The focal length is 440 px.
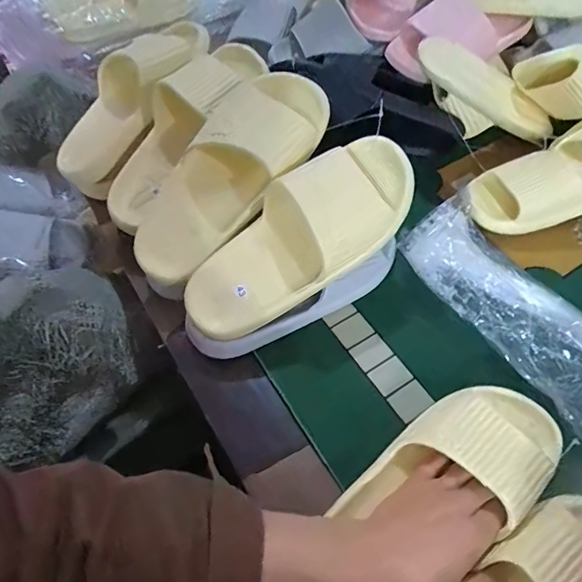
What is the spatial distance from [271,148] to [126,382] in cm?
34.1

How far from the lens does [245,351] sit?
1.477 ft

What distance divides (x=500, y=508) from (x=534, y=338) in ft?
0.611

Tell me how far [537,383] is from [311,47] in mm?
614

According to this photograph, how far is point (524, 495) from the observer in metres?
0.338

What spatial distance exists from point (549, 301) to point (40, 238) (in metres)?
0.680

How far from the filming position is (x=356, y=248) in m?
0.432

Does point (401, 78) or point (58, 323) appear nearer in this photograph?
point (58, 323)

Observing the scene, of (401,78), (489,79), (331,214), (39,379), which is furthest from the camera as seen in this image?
(401,78)

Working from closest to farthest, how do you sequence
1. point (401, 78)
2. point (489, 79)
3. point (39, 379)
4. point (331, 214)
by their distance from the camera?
point (331, 214), point (39, 379), point (489, 79), point (401, 78)

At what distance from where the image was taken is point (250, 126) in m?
0.434

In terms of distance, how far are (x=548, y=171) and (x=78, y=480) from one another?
59.2 cm

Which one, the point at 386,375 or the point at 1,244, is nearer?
the point at 386,375

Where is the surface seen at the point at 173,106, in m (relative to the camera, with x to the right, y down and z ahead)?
(-0.139, -0.218, 0.520)

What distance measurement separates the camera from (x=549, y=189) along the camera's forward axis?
1.720ft

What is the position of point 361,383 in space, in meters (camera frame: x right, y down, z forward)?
(0.071, 0.093, 0.443)

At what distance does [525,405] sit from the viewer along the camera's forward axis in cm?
40.3

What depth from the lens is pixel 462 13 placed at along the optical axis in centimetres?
65.1

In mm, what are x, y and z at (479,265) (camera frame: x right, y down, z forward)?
(203, -28, 477)

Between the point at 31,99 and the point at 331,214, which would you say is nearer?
the point at 331,214

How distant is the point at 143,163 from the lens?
502 mm

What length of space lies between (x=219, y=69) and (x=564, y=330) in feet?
1.561

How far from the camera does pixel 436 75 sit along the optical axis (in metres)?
0.592
